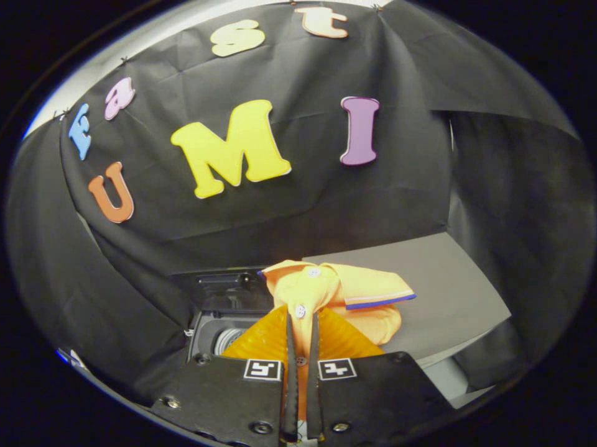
(1) So how far away from us is point (143, 296) in this picture?
Solution: 85 centimetres
(2) At what distance from the camera does point (326, 336) appear?
Solution: 9 centimetres
(3) Is point (448, 259) or is point (363, 151) the farther one from the camera?
Solution: Point (363, 151)
(4) Estimate the distance between the camera and point (340, 86).
Solution: 49 centimetres
(5) How far off is point (183, 123) from whoever took this picture?
Solution: 51 centimetres
(6) If I'm looking through this camera, how far away is point (342, 224)?
Solution: 79 centimetres
